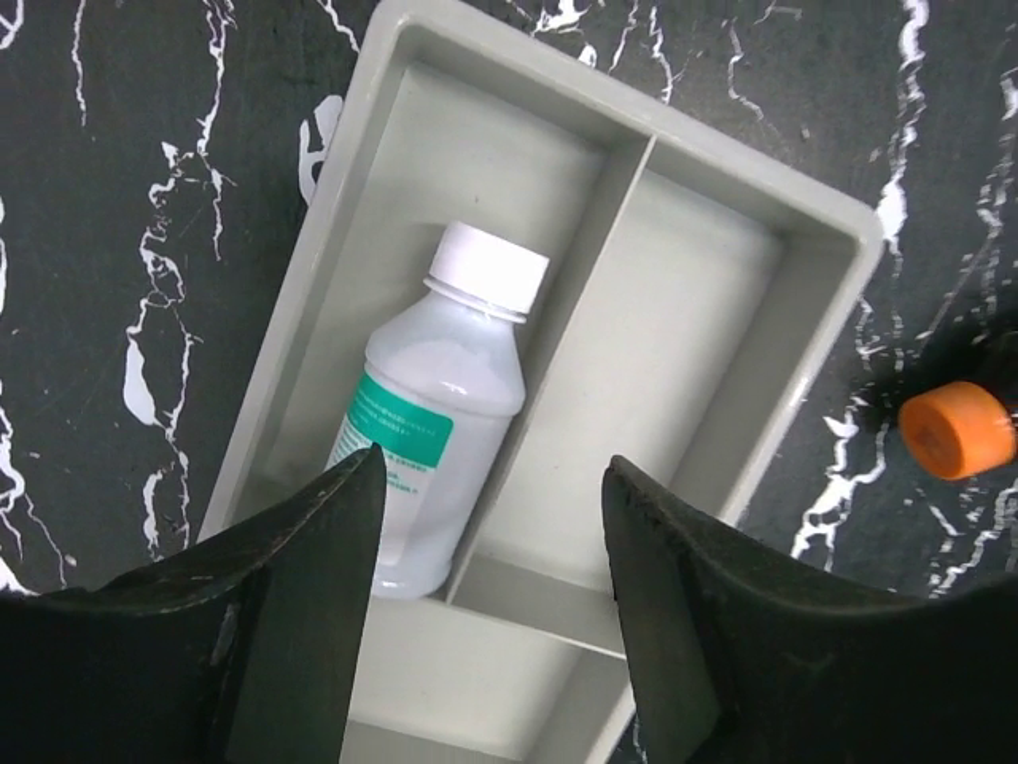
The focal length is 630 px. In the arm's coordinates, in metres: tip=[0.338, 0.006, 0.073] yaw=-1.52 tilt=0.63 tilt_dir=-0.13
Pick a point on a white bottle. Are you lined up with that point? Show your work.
White bottle: pixel (439, 393)
Where the gripper would land if lowered straight down: (484, 446)
Error right in the picture ~ -0.011 m
Error up in the picture ~ 0.016 m
Picture right, in the arm's axes = (cos(yaw), sin(yaw)) = (cos(-1.52), sin(-1.52)) = (0.051, -0.999)
Picture up, in the arm's axes = (-sin(yaw), cos(yaw)) = (0.999, 0.051)
Move = error right * picture right + error up * picture up = -0.011 * (0.051, -0.999) + 0.016 * (0.999, 0.051) = (0.015, 0.012) m
New position = tip + move = (0.338, 0.006) + (0.015, 0.012) = (0.353, 0.018) m
Length of the move = sqrt(0.015**2 + 0.012**2) = 0.019 m
Lined up (within 0.02 m)? 0.019 < 0.02, so yes
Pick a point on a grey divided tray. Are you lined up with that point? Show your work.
Grey divided tray: pixel (708, 274)
Where the gripper would land if lowered straight down: (484, 446)
Error right in the picture ~ 0.075 m
Error up in the picture ~ 0.041 m
Picture right, in the arm's axes = (cos(yaw), sin(yaw)) = (cos(-1.52), sin(-1.52)) = (0.051, -0.999)
Picture up, in the arm's axes = (-sin(yaw), cos(yaw)) = (0.999, 0.051)
Move = error right * picture right + error up * picture up = 0.075 * (0.051, -0.999) + 0.041 * (0.999, 0.051) = (0.045, -0.073) m
New position = tip + move = (0.338, 0.006) + (0.045, -0.073) = (0.383, -0.067) m
Length of the move = sqrt(0.045**2 + (-0.073)**2) = 0.086 m
Lined up (within 0.02 m)? 0.086 >= 0.02, so no
